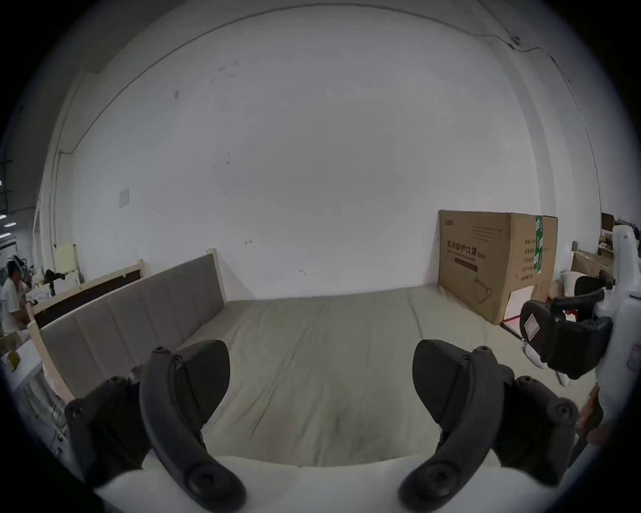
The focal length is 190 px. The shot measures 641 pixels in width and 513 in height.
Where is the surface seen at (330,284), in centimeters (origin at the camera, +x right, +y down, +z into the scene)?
(5.8, 17.0, 119.7)

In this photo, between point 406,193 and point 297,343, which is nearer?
point 297,343

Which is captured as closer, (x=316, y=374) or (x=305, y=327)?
(x=316, y=374)

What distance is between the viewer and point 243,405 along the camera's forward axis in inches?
16.29

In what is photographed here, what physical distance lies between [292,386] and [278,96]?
1.543 m

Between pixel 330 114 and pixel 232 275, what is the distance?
123.3cm

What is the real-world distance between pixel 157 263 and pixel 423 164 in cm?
214.9

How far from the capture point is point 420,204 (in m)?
1.072

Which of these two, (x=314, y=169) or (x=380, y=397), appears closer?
(x=380, y=397)

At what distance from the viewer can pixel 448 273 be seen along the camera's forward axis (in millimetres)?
1025

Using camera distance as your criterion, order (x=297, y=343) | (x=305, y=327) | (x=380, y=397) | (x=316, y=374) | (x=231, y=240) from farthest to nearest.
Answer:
(x=231, y=240)
(x=305, y=327)
(x=297, y=343)
(x=316, y=374)
(x=380, y=397)

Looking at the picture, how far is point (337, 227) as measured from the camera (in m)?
1.125

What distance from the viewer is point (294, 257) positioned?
117.2 centimetres

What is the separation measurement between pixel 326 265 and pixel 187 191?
1.129 metres

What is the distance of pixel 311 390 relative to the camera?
0.480m

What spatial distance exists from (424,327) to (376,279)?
0.508m

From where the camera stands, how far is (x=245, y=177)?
1.077 meters

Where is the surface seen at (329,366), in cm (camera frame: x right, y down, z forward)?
(2.9, 37.2, 58.2)

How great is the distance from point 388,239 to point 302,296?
26.04 inches

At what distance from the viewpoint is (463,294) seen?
863mm

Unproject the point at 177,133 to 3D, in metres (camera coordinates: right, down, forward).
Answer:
(-1.134, -0.982, 0.998)

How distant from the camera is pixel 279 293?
1.226m

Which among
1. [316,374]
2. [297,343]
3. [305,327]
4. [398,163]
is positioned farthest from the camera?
[398,163]
